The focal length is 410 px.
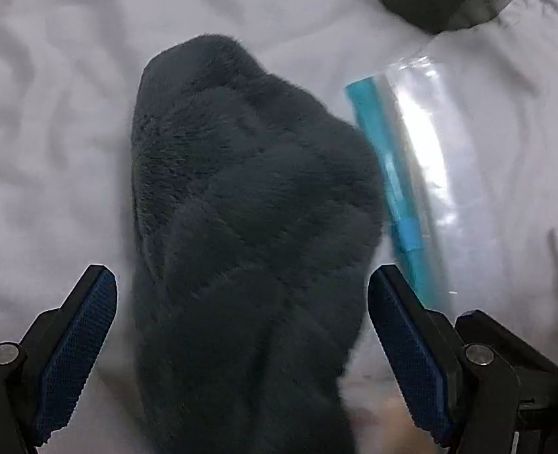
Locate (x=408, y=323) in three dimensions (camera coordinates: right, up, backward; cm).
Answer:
(3.0, -2.3, -8.8)

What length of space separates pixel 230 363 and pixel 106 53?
0.383 ft

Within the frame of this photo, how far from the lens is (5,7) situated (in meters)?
0.124

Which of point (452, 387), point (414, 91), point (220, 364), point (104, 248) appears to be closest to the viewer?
point (452, 387)

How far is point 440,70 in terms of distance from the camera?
15.6cm

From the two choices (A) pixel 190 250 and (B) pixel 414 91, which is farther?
(B) pixel 414 91

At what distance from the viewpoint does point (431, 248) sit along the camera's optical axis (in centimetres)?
14.2

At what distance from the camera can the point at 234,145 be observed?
11.0 centimetres

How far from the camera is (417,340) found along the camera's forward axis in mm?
83

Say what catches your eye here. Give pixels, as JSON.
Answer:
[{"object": "dark teal fleece cloth", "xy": [250, 249]}, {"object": "light-blue zipper strip", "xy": [387, 183]}]

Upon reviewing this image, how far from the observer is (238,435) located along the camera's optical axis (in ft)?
0.289

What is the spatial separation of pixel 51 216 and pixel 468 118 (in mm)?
167

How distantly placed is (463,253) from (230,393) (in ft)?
0.335

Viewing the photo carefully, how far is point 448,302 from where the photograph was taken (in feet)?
0.462

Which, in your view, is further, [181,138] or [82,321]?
[181,138]

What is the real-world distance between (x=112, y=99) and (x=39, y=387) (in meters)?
0.103

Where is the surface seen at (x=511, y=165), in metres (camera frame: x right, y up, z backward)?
(0.103, 0.023, -0.155)

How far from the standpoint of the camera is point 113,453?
0.361 ft
